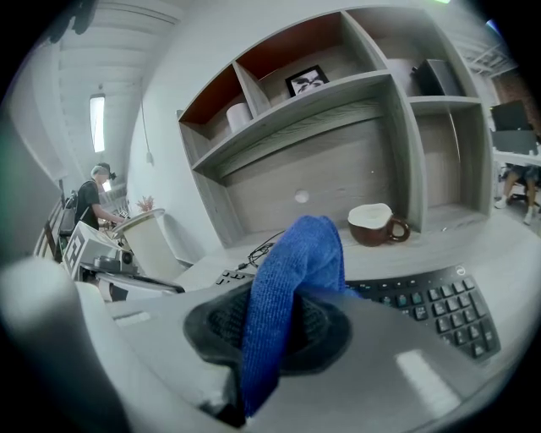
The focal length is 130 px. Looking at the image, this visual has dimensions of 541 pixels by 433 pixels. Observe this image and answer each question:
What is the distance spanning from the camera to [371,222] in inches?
8.36

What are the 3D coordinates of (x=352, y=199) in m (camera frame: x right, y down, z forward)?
(0.249, -0.052, 0.351)

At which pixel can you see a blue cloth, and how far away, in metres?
(292, 280), 0.077 metres

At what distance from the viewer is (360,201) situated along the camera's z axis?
341mm

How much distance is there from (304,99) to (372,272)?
35.3cm

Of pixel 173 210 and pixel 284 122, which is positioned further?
pixel 173 210

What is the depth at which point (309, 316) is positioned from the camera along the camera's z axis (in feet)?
0.228

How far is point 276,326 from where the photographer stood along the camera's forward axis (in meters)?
0.069

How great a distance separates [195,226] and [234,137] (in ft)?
2.753

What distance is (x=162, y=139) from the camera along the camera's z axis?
76.9cm

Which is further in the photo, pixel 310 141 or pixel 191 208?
pixel 191 208

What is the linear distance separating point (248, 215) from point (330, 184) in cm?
34.7

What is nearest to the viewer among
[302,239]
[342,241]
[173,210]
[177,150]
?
[302,239]

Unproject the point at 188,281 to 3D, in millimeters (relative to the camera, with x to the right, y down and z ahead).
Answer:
(-261, 206, 336)

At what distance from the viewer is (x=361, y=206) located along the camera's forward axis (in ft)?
0.902

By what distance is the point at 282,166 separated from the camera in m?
0.411

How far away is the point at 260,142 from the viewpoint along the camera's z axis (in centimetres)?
38.8

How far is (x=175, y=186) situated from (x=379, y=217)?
1214mm
